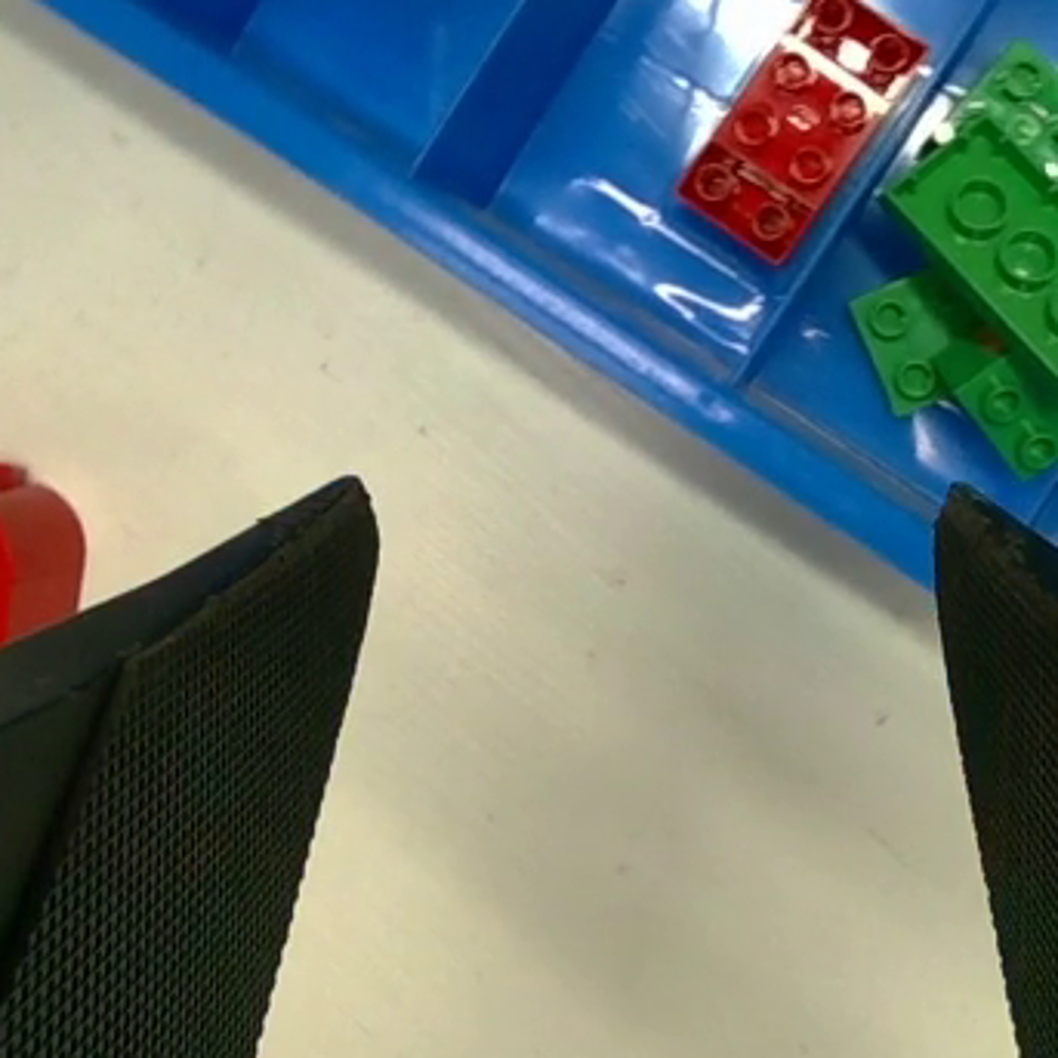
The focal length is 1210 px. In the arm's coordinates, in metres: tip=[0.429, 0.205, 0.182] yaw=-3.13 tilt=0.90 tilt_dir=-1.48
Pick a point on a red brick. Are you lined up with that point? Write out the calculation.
Red brick: at (800, 112)
Spot straight below the gripper: (708, 468)
Gap right in the image ≈ 0.016 m
Gap up in the image ≈ 0.083 m
Image right, in the arm's axes = (cos(yaw), sin(yaw)) = (cos(-3.13), sin(-3.13)) = (-1.000, -0.012)
Image up, in the arm's axes = (-sin(yaw), cos(yaw)) = (0.012, -1.000)
Move = gap right × image right + gap up × image up = 0.016 × (-1.000, -0.012) + 0.083 × (0.012, -1.000) = (-0.015, -0.083) m
Target = tip + move = (0.429, 0.205) + (-0.015, -0.083) = (0.414, 0.122) m
Distance to move = √((-0.015)² + (-0.083)²) = 0.084 m
Lined up (within 0.02 m)? 0.084 ≥ 0.02, so no
